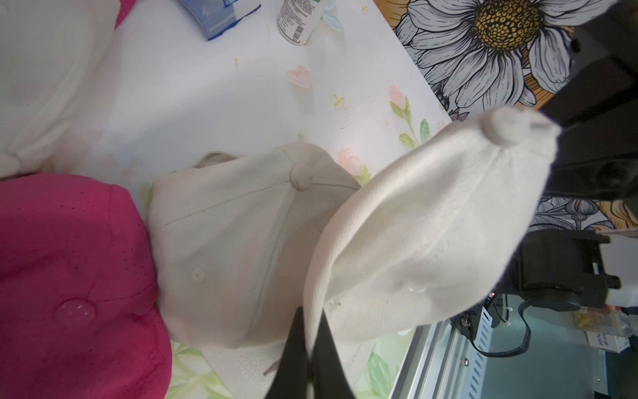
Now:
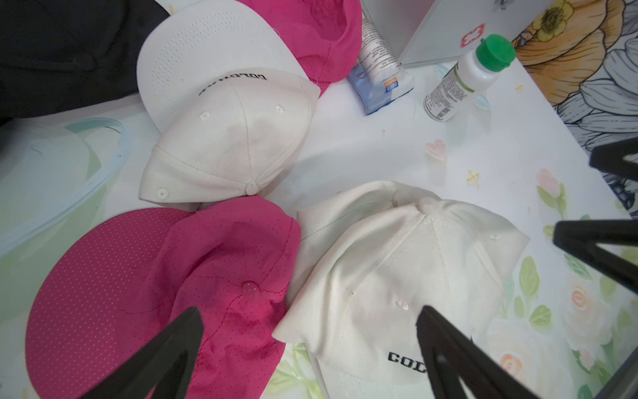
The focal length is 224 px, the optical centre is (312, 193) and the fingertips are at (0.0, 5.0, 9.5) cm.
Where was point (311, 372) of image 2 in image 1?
[205, 365]
